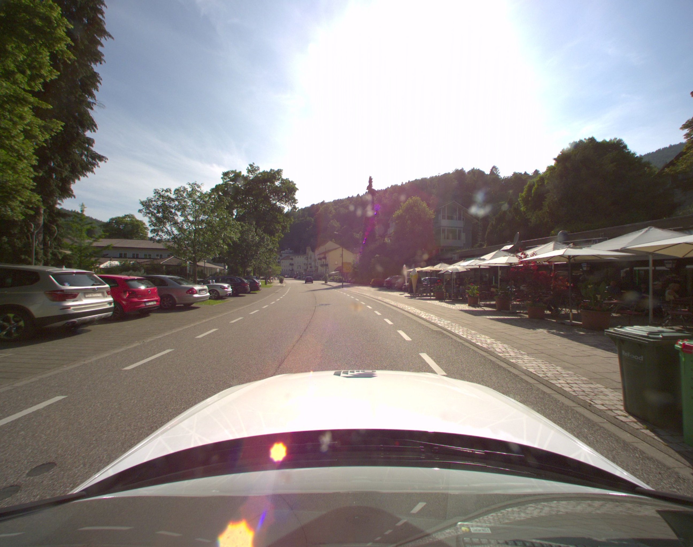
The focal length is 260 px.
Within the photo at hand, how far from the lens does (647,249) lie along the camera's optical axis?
238 inches

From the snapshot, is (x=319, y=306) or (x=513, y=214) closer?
(x=319, y=306)

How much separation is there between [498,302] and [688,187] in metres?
33.9

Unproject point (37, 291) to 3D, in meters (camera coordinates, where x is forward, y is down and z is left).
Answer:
(5.82, 0.43, 7.04)

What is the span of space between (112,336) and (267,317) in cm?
414

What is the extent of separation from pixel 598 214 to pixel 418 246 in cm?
2055

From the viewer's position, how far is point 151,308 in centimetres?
934

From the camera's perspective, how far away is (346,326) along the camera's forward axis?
757 cm

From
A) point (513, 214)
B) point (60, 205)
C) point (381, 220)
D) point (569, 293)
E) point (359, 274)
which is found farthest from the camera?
point (381, 220)

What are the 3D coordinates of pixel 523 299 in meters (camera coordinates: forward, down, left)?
(10.84, 1.14, -7.20)

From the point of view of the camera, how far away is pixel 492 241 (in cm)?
3802

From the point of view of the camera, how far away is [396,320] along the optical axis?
856cm

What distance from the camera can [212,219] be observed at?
43.9 ft

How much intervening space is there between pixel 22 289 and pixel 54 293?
55cm

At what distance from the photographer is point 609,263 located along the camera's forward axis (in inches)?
479

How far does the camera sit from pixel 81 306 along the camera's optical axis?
6303 mm

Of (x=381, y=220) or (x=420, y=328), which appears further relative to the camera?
(x=381, y=220)

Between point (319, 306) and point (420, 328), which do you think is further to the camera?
point (319, 306)

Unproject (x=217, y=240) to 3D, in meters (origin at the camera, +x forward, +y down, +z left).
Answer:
(13.81, -1.66, 7.13)

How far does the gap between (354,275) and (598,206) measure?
127 feet

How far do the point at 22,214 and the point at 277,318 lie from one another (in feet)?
42.4

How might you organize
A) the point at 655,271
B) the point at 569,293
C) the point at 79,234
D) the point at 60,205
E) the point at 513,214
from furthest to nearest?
the point at 513,214, the point at 79,234, the point at 60,205, the point at 655,271, the point at 569,293

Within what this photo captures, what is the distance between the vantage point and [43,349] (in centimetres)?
520
